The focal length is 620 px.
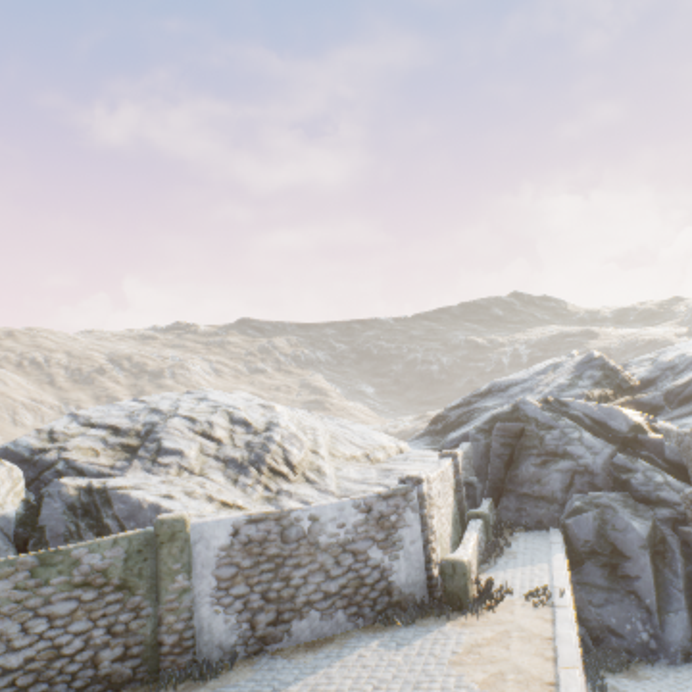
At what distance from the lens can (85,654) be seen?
13606 millimetres

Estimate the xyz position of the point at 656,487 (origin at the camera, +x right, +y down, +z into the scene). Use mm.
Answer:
(11051, 4999, 21195)

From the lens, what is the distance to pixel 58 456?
2107 centimetres

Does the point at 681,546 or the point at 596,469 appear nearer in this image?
the point at 681,546

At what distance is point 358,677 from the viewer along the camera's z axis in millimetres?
12526

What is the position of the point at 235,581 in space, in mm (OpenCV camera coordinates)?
(-2356, 5215, 14563)

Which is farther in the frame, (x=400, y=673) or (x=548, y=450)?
(x=548, y=450)

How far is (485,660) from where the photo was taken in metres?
12.4

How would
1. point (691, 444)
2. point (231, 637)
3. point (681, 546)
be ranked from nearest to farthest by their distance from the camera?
point (231, 637) < point (681, 546) < point (691, 444)

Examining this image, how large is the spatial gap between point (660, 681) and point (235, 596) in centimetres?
1214

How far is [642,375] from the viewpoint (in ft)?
108

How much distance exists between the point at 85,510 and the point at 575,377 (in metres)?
22.6

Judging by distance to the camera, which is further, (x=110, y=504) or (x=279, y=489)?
(x=279, y=489)

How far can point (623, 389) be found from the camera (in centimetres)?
3168

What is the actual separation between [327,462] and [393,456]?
16.8 ft

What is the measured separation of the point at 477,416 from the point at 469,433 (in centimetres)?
534

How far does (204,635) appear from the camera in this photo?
1425 cm

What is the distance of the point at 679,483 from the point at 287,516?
1474 centimetres

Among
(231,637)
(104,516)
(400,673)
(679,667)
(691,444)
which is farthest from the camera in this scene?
(691,444)

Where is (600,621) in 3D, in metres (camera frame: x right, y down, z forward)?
(8.05, 8.59, 19.26)

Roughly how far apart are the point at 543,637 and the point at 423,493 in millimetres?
4330

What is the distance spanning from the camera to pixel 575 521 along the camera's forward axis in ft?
67.5

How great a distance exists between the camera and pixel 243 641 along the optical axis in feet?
47.4
